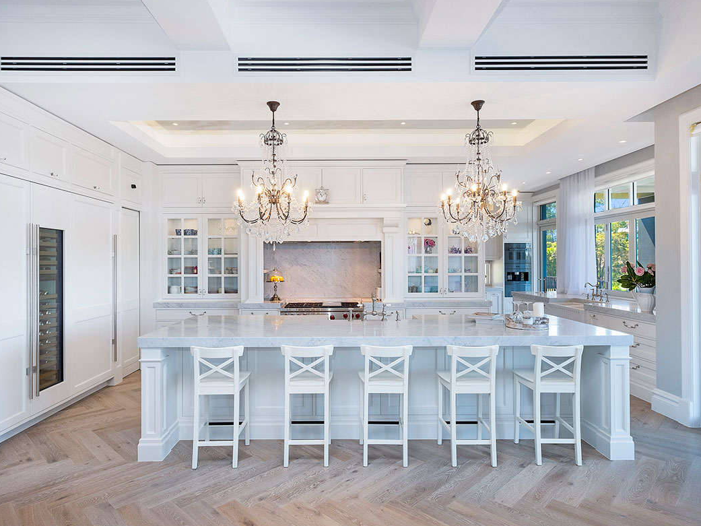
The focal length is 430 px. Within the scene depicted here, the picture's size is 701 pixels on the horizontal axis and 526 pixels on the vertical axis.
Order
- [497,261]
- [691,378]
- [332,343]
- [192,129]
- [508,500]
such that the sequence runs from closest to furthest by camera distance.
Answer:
[508,500] → [332,343] → [691,378] → [192,129] → [497,261]

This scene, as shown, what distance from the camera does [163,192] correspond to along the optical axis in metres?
6.00

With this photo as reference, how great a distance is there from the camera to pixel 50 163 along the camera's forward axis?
3.79 meters

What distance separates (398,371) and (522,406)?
109cm

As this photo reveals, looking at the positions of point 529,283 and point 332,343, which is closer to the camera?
point 332,343

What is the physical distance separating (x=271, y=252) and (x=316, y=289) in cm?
89

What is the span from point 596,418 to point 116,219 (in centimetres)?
522

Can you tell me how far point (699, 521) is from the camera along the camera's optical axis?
7.95 ft

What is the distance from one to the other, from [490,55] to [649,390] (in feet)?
11.9

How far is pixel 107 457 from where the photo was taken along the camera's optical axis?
3120mm

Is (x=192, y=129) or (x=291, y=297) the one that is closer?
(x=192, y=129)

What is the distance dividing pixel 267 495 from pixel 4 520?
1.46 metres

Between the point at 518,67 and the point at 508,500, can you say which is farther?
the point at 518,67

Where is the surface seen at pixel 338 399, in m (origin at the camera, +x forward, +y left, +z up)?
(3.50, 0.10, -1.11)

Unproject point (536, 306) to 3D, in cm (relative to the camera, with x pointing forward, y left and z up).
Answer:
(351, -149, -35)

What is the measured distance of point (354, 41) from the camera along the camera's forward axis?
323cm

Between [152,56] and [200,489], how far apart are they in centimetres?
308

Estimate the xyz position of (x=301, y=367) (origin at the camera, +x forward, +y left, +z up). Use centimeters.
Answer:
(334, 39, -82)

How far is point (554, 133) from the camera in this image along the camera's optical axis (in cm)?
486

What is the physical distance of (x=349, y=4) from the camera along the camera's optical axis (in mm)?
3136

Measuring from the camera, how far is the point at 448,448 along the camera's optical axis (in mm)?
3329

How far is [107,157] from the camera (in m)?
4.80

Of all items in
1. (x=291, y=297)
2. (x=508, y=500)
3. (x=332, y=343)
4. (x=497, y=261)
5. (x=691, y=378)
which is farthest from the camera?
(x=497, y=261)
